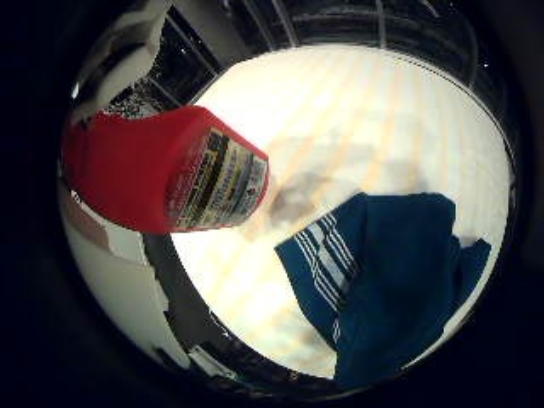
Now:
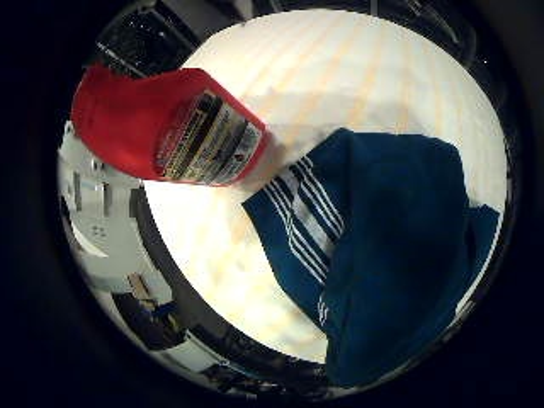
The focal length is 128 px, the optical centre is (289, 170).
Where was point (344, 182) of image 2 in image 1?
[360, 236]
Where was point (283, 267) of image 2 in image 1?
[308, 300]
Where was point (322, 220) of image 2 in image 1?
[340, 264]
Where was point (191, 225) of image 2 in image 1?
[217, 258]
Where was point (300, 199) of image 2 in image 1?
[324, 248]
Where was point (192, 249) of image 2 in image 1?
[216, 279]
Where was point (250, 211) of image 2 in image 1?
[281, 255]
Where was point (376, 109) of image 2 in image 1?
[388, 170]
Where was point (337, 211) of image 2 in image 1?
[353, 258]
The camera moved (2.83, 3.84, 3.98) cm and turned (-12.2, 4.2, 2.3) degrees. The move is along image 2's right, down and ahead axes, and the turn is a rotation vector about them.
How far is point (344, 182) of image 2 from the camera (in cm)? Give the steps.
Match in image 1: (360, 236)
Lens distortion: too large to triangulate
Estimated depth ≈ 12.5 cm
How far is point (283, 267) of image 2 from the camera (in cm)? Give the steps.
Match in image 1: (308, 300)
Lens distortion: too large to triangulate
Estimated depth ≈ 12.5 cm
